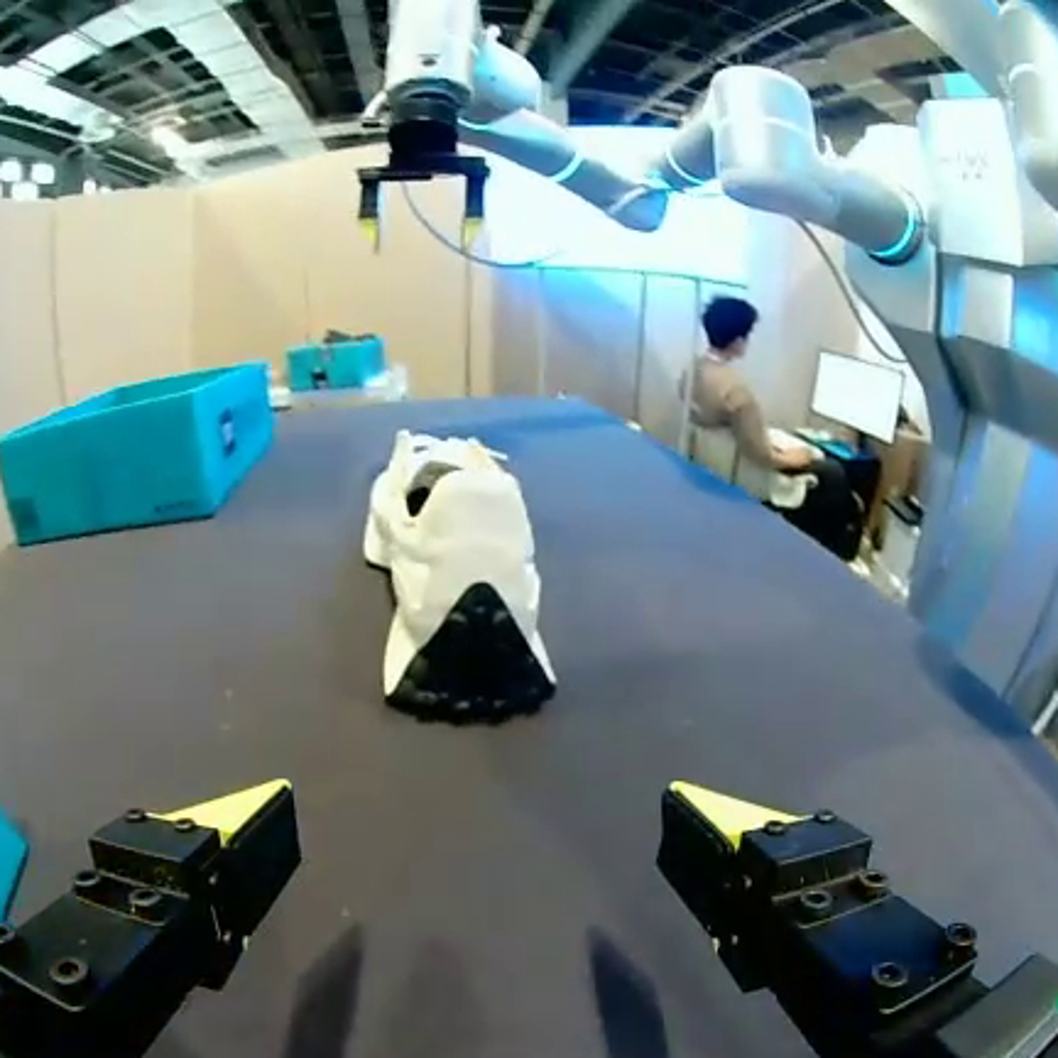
true width of the shoe:
2.7 inches
distance from camera to the blue shoebox at (148,454):
17.7 inches
